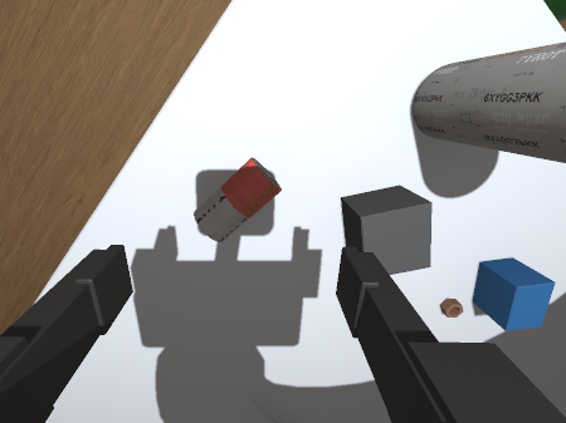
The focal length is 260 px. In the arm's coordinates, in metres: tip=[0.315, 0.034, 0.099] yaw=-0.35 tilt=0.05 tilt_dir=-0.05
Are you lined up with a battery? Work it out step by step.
Battery: pixel (237, 201)
Where the gripper would land: (237, 204)
Offset right in the image ≈ 0.000 m
Offset up in the image ≈ 0.002 m
Image right, in the arm's axes = (cos(yaw), sin(yaw)) = (cos(-0.35), sin(-0.35)) = (0.939, -0.343)
Image up, in the arm's axes = (-sin(yaw), cos(yaw)) = (0.343, 0.939)
Move = offset right × image right + offset up × image up = 0.000 × (0.939, -0.343) + 0.002 × (0.343, 0.939) = (0.001, 0.002) m
New position = tip + move = (0.315, 0.034) + (0.001, 0.002) = (0.316, 0.036) m
Length of the move = √(0.001² + 0.002²) = 0.002 m
Lined up (within 0.02 m)? 0.002 < 0.02, so yes
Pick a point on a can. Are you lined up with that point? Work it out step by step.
Can: pixel (523, 102)
Where the gripper would land: (237, 204)
Offset right in the image ≈ 0.130 m
Offset up in the image ≈ 0.068 m
Image right, in the arm's axes = (cos(yaw), sin(yaw)) = (cos(-0.35), sin(-0.35)) = (0.939, -0.343)
Image up, in the arm's axes = (-sin(yaw), cos(yaw)) = (0.343, 0.939)
Move = offset right × image right + offset up × image up = 0.130 × (0.939, -0.343) + 0.068 × (0.343, 0.939) = (0.145, 0.019) m
New position = tip + move = (0.315, 0.034) + (0.145, 0.019) = (0.460, 0.053) m
Length of the move = √(0.145² + 0.019²) = 0.146 m
Lined up (within 0.02 m)? 0.146 ≥ 0.02, so no
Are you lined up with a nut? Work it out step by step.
Nut: pixel (452, 308)
Where the gripper would land: (237, 204)
Offset right in the image ≈ 0.205 m
Offset up in the image ≈ -0.121 m
Image right, in the arm's axes = (cos(yaw), sin(yaw)) = (cos(-0.35), sin(-0.35)) = (0.939, -0.343)
Image up, in the arm's axes = (-sin(yaw), cos(yaw)) = (0.343, 0.939)
Move = offset right × image right + offset up × image up = 0.205 × (0.939, -0.343) + (-0.121) × (0.343, 0.939) = (0.151, -0.184) m
New position = tip + move = (0.315, 0.034) + (0.151, -0.184) = (0.466, -0.150) m
Length of the move = √(0.151² + (-0.184)²) = 0.238 m
Lined up (within 0.02 m)? 0.238 ≥ 0.02, so no
